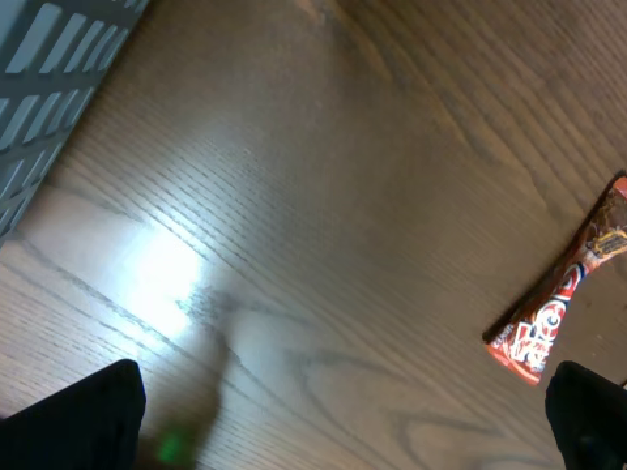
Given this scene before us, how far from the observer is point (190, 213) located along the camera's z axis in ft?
1.011

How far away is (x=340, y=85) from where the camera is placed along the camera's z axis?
288mm

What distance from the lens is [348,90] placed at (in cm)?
28.9

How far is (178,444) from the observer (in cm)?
36.9

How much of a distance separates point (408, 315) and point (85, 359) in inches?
10.04

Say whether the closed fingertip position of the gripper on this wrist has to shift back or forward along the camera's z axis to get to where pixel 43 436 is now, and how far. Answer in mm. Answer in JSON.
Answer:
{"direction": "back", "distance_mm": 25}

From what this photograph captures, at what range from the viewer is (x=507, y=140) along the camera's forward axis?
1.004 feet

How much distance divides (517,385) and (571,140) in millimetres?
221

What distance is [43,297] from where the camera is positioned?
320mm

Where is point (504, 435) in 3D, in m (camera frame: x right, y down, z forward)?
(0.183, 0.192, 0.391)

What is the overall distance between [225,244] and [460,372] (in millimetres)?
230

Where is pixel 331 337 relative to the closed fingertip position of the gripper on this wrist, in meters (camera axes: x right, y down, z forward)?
(0.009, 0.050, 0.251)

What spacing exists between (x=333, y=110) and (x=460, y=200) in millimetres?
118

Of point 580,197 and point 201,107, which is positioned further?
point 580,197

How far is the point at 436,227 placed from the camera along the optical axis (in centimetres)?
32.3

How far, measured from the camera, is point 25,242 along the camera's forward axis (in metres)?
0.307

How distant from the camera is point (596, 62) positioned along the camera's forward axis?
0.293 meters

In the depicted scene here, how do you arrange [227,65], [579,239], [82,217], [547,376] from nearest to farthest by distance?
[227,65], [82,217], [579,239], [547,376]

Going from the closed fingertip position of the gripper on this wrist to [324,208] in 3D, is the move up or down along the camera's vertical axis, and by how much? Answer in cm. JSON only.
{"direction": "up", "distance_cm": 5.4}

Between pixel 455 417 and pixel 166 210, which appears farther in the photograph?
pixel 455 417

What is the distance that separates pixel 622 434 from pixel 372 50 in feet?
0.878

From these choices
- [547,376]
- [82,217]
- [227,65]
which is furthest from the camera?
[547,376]

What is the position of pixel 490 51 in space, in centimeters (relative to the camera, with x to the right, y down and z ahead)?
(12.4, -12.8, 28.7)

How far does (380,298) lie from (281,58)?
0.192 meters

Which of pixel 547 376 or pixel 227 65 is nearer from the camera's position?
pixel 227 65

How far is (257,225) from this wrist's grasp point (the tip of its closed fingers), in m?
0.227

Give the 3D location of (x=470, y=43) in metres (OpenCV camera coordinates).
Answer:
(0.109, -0.132, 0.285)
